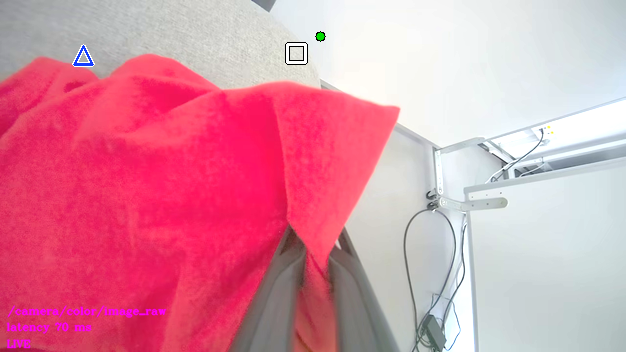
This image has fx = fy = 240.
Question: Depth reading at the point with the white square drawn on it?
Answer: Its depth is about 13.1 inches.

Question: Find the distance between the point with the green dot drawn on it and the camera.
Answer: The point with the green dot drawn on it sits about 23.6 inches away.

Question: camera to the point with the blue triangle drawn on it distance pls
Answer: About 6.6 inches.

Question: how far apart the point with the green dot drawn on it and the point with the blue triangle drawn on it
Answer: 21.1 inches or so.

